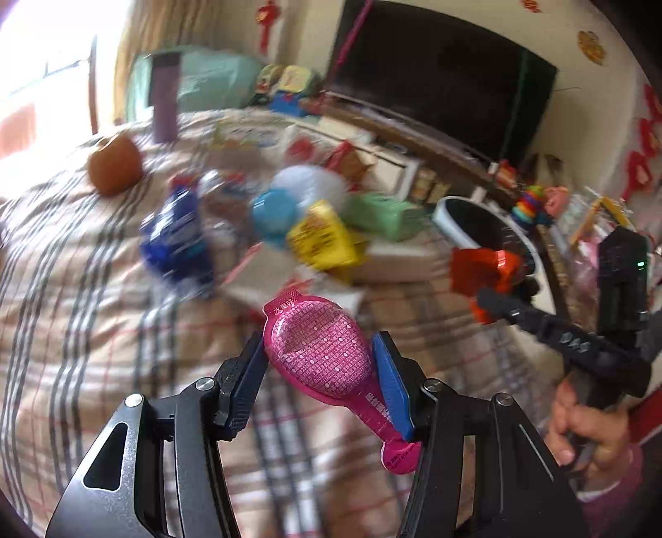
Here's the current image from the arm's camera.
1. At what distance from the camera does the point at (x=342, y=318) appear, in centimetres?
11.2cm or so.
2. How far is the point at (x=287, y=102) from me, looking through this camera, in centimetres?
Roughly 134.3cm.
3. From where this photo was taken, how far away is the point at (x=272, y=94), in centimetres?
139.5cm.
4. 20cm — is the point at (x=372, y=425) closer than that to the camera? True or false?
true
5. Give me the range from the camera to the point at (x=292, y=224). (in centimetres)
Somewhere near 22.7cm.
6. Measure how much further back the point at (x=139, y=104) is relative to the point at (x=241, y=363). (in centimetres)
Approximately 115.1cm.
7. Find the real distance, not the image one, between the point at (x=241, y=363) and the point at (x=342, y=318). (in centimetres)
Just about 4.8cm.
